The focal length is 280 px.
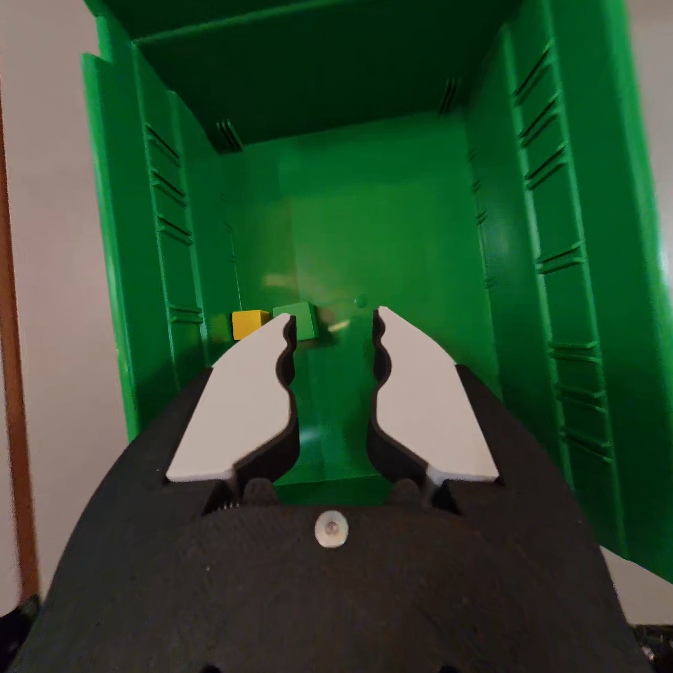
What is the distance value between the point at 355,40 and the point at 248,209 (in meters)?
0.12

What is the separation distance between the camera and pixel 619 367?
0.12 meters

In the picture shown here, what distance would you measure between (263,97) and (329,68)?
4.5 cm

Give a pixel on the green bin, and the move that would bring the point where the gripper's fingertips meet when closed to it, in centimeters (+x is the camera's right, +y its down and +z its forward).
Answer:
[382,226], offset (3.5, -7.1, 6.5)

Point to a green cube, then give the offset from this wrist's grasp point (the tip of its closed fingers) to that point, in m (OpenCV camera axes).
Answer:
(304, 318), offset (-0.020, -0.002, 0.044)

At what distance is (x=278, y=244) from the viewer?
8.41 inches

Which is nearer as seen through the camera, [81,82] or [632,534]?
[632,534]

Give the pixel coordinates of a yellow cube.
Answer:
[247,323]

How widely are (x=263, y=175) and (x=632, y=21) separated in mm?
283

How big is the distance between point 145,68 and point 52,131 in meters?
0.15

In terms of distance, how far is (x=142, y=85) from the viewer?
5.67 inches

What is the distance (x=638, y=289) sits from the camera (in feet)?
0.36

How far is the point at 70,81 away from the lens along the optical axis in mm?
227

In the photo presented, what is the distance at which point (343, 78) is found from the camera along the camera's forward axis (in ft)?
0.57

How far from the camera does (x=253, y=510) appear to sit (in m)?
0.05

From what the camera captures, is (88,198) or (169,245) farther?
(88,198)

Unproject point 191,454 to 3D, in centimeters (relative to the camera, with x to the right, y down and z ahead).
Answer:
(-3.4, 2.8, 6.7)

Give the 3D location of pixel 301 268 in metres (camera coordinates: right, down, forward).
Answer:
(-0.026, -0.051, 0.212)

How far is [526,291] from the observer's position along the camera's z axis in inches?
6.48

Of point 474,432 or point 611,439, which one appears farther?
point 611,439
